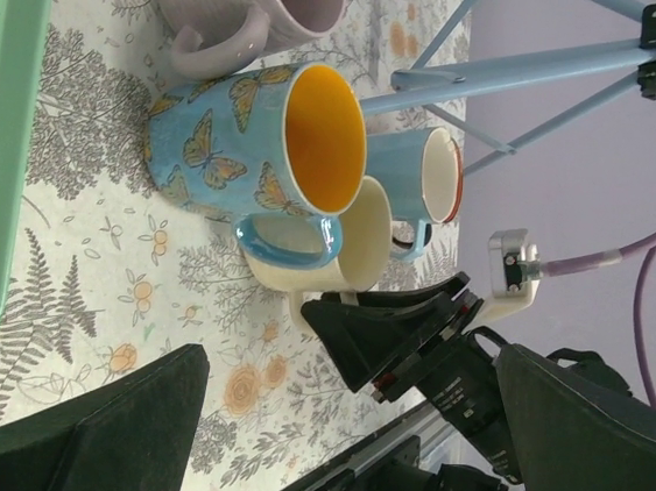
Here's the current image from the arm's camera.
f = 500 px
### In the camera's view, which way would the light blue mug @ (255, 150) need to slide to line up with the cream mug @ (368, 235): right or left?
right

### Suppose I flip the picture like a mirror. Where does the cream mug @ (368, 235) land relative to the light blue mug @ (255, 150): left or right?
left

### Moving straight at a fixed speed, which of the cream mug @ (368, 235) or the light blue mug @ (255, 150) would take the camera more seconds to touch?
the cream mug

